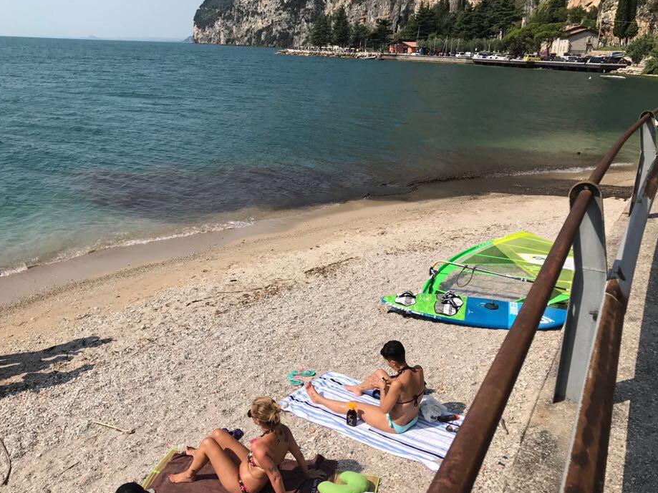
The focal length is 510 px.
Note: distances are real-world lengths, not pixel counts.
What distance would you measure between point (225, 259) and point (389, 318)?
246 inches

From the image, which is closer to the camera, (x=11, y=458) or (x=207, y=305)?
(x=11, y=458)

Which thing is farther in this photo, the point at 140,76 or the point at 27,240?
the point at 140,76

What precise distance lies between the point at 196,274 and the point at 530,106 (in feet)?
153

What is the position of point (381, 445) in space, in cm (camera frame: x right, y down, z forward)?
(62, 235, 600)

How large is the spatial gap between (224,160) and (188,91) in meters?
37.1

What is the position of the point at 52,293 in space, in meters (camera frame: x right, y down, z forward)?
(-6.65, 1.14, 12.00)

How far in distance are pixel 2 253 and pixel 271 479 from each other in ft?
42.7

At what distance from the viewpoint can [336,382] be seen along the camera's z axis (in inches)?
285

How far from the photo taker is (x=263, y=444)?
5229 millimetres

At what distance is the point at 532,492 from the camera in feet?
9.73

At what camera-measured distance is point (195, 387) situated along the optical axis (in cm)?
748

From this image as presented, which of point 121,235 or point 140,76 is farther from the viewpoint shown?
point 140,76

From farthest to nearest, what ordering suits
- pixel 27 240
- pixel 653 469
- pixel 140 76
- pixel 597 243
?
1. pixel 140 76
2. pixel 27 240
3. pixel 653 469
4. pixel 597 243

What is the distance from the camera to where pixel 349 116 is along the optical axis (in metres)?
41.9

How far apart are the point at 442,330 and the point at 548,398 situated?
4.99m

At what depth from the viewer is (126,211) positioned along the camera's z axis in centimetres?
1816

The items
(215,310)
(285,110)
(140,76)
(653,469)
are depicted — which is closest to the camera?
(653,469)

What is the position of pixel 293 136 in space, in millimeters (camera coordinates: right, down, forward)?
(-2338, -7180, 32859)

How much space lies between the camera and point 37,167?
2392cm

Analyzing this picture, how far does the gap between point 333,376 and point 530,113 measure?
44189 mm

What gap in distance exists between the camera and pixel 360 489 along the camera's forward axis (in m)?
5.20

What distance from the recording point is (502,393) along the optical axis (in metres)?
1.37
